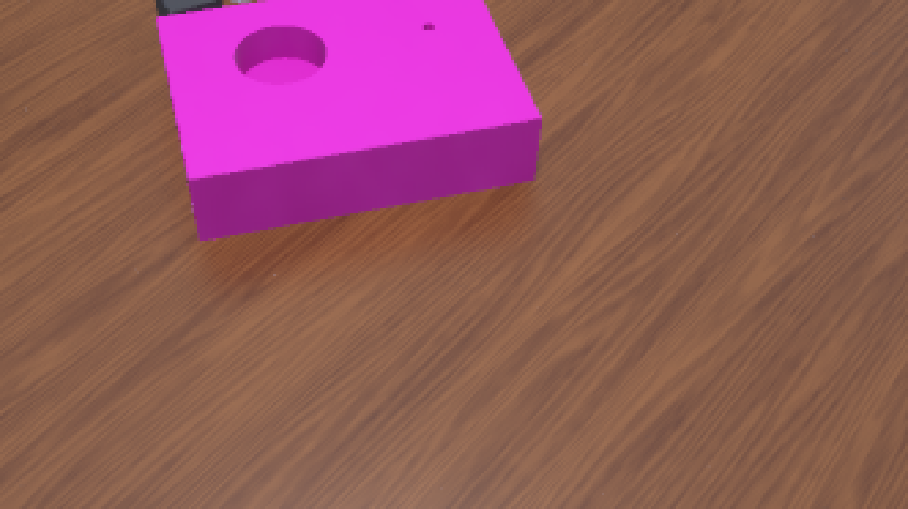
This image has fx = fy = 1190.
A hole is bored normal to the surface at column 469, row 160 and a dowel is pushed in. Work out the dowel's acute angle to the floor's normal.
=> 90 degrees.
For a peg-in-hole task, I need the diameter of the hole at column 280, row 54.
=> 4.0 cm.
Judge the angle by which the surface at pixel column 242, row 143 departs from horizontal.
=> 0 degrees.
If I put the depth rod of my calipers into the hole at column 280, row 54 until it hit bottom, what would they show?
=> 1.8 cm.
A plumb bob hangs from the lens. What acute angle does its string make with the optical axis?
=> 42 degrees.
